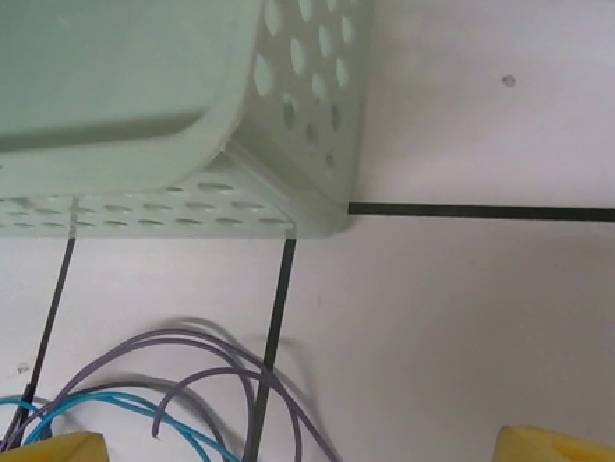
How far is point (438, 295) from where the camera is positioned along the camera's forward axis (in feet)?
0.511

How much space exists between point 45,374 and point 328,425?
0.385ft

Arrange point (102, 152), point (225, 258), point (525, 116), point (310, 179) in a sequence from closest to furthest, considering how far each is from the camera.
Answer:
point (102, 152) → point (310, 179) → point (525, 116) → point (225, 258)

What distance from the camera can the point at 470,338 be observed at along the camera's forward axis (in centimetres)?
14.9

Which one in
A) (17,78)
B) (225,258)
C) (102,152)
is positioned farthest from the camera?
(17,78)

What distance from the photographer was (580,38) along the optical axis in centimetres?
16.3

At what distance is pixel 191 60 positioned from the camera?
0.728ft

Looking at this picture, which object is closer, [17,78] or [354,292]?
[354,292]

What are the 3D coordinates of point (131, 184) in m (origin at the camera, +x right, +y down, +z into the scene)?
(-0.033, -0.009, 0.102)

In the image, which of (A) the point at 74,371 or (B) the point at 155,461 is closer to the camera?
(B) the point at 155,461

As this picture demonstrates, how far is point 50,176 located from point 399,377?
4.04 inches

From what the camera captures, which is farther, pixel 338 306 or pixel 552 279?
pixel 338 306

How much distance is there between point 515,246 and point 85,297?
0.507 ft

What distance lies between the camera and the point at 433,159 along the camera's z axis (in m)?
0.169

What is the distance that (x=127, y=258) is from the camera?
0.206 metres

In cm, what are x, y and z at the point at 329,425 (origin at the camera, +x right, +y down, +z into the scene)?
(0.6, 5.6, 15.6)

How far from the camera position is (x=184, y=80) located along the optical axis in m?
0.220

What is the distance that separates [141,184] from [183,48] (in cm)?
14.3

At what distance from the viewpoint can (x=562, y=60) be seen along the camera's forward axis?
0.163 metres

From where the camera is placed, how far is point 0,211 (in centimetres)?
17.7

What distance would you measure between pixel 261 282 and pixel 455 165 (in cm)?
7.0

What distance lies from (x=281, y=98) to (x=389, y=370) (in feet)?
0.265

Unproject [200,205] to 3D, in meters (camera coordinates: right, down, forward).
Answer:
(-0.029, -0.007, 0.151)
